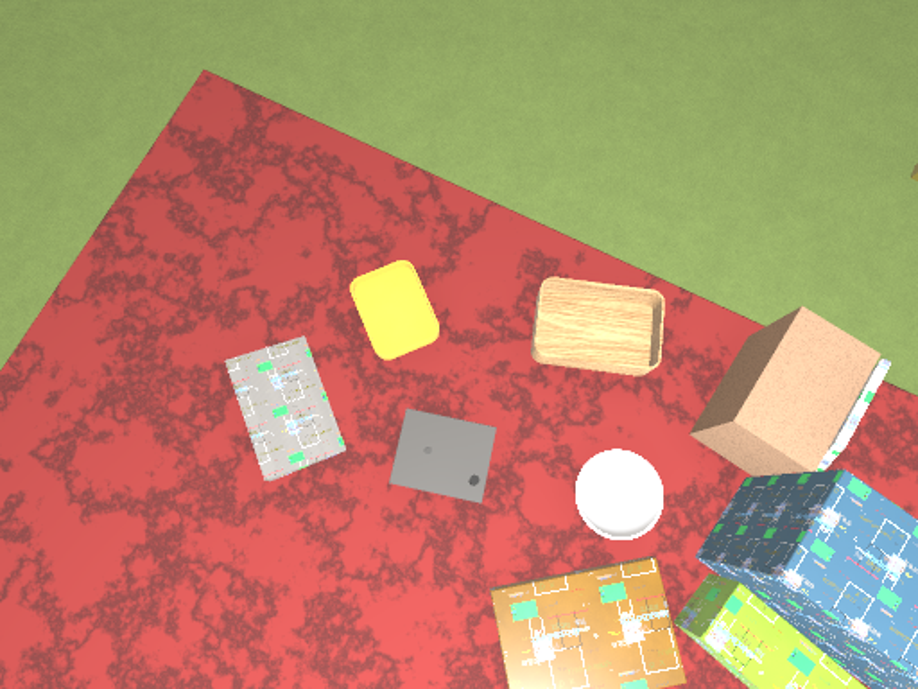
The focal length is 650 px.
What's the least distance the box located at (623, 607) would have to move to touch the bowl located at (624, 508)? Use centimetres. approx. 2.2 centimeters
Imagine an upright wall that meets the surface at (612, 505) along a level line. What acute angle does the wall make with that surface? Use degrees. approx. 90°
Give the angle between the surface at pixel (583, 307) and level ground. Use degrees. approx. 0°
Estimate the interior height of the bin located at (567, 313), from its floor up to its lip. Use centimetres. approx. 3.7 centimeters
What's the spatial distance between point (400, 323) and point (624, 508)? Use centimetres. approx. 31.5 centimeters
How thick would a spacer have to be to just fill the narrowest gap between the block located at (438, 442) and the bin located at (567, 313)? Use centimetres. approx. 8.9 centimeters
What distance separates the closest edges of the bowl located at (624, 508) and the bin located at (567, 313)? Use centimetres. approx. 8.6 centimeters
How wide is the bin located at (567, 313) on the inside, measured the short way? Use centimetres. approx. 8.4 centimeters
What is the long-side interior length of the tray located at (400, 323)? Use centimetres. approx. 9.5 centimeters
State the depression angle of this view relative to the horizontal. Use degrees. approx. 77°
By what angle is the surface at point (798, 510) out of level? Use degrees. approx. 90°
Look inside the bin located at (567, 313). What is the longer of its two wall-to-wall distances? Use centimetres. approx. 13.0 centimeters
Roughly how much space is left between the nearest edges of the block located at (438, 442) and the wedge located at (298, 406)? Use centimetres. approx. 5.5 centimeters
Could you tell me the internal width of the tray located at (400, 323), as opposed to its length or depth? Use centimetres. approx. 7.3 centimeters
